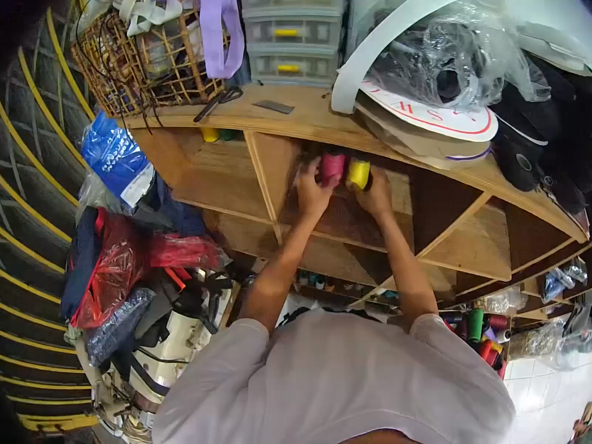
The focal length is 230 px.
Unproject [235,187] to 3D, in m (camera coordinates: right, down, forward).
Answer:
(-0.167, -0.095, 0.609)

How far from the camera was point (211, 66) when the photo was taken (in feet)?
0.731

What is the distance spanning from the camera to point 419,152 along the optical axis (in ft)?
0.614

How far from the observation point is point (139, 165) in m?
0.593

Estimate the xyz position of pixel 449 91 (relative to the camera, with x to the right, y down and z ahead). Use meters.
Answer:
(0.137, -0.124, 0.149)

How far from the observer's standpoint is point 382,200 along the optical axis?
1.441 feet

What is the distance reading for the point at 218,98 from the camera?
0.284 m

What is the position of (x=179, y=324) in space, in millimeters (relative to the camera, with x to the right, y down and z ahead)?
(-364, 302, 580)

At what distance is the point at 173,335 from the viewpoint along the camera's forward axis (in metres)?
0.557

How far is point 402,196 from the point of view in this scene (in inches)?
20.67

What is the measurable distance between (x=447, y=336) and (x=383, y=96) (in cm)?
33.0

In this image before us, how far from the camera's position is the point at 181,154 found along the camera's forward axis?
0.592 m

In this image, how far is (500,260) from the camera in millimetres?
427

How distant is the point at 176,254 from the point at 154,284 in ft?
0.404

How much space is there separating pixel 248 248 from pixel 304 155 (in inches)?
17.13

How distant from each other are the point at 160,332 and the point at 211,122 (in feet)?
1.987
